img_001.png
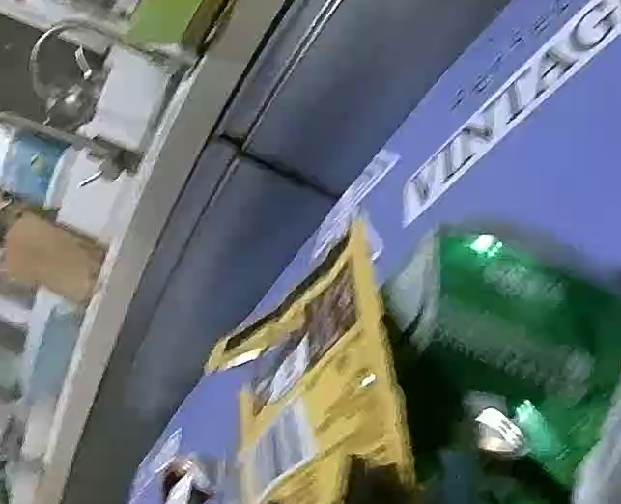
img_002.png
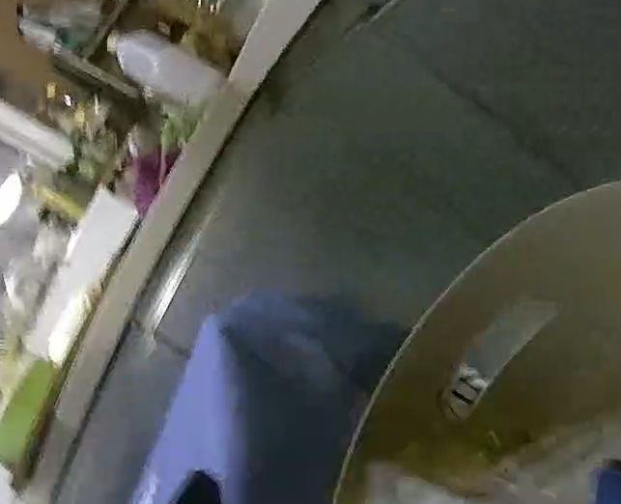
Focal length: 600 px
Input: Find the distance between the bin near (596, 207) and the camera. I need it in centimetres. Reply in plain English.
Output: From the look of it, the bin near (596, 207) is 19.7 centimeters from the camera.
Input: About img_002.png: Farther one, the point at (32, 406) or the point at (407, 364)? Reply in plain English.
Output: Comparing the point at (32, 406) with the point at (407, 364), the object at greater depth is the point at (32, 406).
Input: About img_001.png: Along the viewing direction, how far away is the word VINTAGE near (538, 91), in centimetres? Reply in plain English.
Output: The camera is separated from the word VINTAGE near (538, 91) by 22.5 centimeters.
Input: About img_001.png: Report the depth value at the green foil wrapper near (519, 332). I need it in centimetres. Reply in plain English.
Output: The green foil wrapper near (519, 332) is at a depth of 11.9 centimeters.
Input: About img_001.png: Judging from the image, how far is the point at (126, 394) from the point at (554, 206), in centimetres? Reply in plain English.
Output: As the crow flies, the point at (126, 394) to the point at (554, 206) is 76.0 centimeters.
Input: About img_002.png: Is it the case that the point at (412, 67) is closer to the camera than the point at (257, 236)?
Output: yes
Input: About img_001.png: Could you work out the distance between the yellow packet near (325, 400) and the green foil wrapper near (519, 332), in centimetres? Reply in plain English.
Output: The green foil wrapper near (519, 332) lies at a distance from the yellow packet near (325, 400) of about 5.7 centimeters.
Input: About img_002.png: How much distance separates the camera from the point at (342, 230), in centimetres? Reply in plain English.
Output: The point at (342, 230) has a depth from the camera of 86.8 centimeters.
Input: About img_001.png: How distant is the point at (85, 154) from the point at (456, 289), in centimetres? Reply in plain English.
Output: The segment joining the point at (456, 289) and the point at (85, 154) has a length of 101.2 centimeters.
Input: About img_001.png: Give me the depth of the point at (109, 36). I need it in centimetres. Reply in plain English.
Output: The point at (109, 36) appears at a camera distance of 94.4 centimeters.
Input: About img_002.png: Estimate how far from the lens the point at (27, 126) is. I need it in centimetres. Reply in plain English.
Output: The point at (27, 126) has a depth from the camera of 130.6 centimeters.
